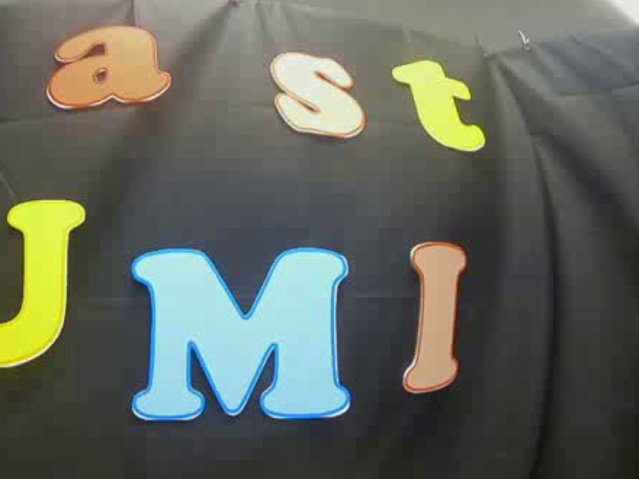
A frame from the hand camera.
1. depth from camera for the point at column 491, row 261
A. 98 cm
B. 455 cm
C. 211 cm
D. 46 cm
A.
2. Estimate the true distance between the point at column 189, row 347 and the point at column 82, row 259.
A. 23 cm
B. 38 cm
A.
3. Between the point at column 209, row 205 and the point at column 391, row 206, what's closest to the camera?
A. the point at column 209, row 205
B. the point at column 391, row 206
A.
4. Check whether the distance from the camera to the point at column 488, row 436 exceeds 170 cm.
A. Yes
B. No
B.
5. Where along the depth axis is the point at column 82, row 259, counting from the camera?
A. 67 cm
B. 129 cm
A.
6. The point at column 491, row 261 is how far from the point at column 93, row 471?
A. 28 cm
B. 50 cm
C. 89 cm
C.
